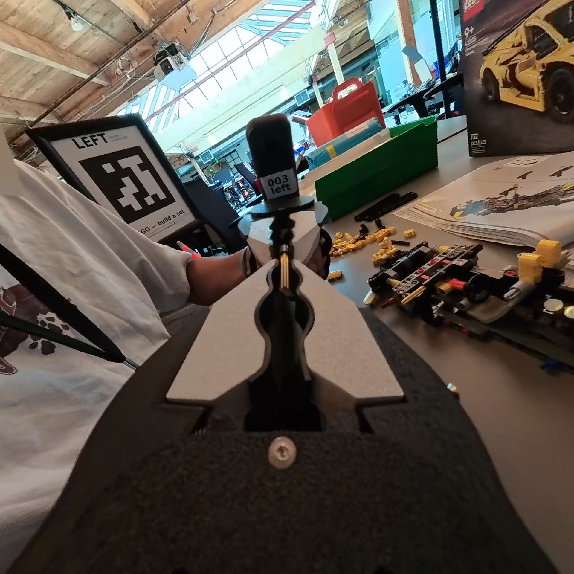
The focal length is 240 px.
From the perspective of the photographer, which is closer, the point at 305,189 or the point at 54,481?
the point at 54,481

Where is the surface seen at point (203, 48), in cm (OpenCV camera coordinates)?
(-137.7, -394.8, 398.3)

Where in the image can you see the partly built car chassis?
[465, 279]

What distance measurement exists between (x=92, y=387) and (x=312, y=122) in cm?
169.5

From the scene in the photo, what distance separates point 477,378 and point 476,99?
52.3 cm

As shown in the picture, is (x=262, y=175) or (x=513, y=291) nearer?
(x=513, y=291)

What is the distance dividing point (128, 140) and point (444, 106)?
10.244 ft

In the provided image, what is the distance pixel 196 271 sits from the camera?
45.6cm

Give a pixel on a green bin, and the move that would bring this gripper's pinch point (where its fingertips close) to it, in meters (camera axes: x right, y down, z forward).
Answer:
[372,174], offset (0.190, -0.233, 0.378)

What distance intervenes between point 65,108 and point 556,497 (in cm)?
659.5

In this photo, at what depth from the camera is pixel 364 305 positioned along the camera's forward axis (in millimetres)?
284

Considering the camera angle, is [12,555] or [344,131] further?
[344,131]

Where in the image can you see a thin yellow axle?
[284,273]

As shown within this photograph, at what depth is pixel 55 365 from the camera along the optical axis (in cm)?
21.4

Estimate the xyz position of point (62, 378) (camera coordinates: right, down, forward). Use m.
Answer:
(-0.197, 0.080, 0.212)

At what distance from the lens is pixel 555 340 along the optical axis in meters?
0.150

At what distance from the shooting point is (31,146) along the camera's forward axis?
4336 mm

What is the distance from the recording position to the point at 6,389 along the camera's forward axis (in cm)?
18.2

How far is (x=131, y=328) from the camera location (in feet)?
0.964

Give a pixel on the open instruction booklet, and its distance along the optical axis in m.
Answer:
[497, 211], 0.294 m

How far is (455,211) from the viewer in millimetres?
351
